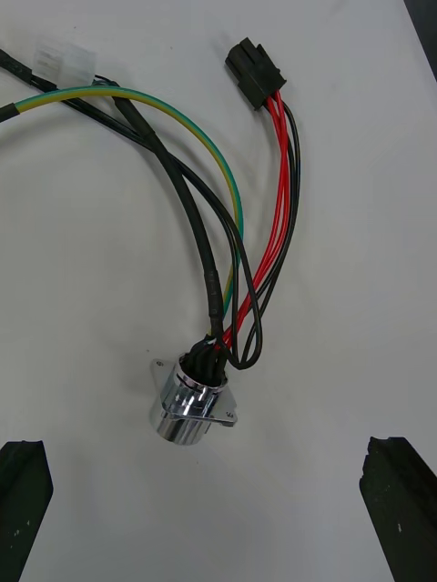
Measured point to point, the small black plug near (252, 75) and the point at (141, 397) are 5.8 in apart.
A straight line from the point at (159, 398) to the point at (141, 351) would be 0.8 in long.
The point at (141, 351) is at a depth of 6.0 in.
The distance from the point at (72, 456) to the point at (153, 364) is 2.0 in.
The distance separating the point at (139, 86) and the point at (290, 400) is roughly 6.1 in.
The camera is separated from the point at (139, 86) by 5.7 in.
